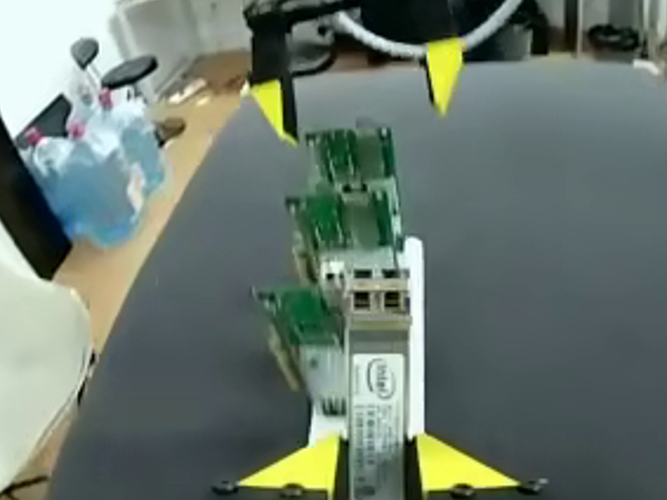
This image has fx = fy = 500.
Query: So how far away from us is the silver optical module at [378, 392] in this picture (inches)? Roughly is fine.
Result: 4 inches.
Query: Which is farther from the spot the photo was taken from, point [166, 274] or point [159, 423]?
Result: Point [166, 274].
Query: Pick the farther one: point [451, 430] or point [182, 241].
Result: Point [182, 241].
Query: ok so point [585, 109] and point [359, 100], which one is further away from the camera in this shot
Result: Point [359, 100].
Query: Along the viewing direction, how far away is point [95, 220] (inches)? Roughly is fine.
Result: 73 inches.
